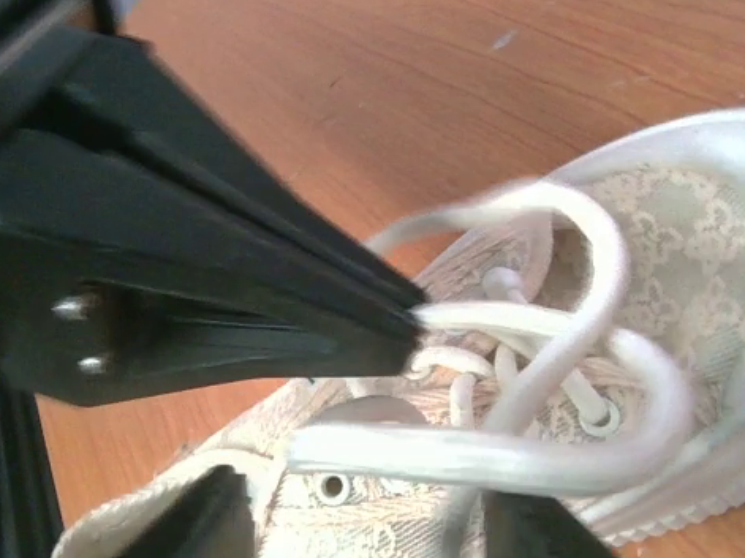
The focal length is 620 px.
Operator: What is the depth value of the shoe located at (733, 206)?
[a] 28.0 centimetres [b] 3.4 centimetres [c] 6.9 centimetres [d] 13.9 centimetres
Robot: d
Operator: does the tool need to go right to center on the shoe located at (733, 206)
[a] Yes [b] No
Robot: a
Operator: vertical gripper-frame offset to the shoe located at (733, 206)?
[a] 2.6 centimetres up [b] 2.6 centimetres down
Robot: a
